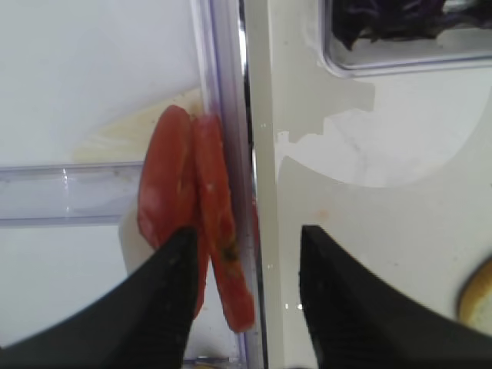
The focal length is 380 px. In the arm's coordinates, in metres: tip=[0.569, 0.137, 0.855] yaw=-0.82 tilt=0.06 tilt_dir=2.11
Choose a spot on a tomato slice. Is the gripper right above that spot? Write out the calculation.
Tomato slice: pixel (219, 226)
Spot straight below the gripper: (255, 171)
Offset right in the picture ~ -0.011 m
Offset up in the picture ~ 0.001 m
Picture right, in the arm's axes = (cos(yaw), sin(yaw)) = (cos(-0.82), sin(-0.82)) = (0.682, -0.731)
Picture up, in the arm's axes = (-sin(yaw), cos(yaw)) = (0.731, 0.682)
Move = offset right * picture right + offset up * picture up = -0.011 * (0.682, -0.731) + 0.001 * (0.731, 0.682) = (-0.007, 0.009) m
New position = tip + move = (0.569, 0.137) + (-0.007, 0.009) = (0.562, 0.146) m
Distance to move = sqrt((-0.007)**2 + 0.009**2) = 0.011 m
Lined up (within 0.02 m)? 0.011 < 0.02, so yes
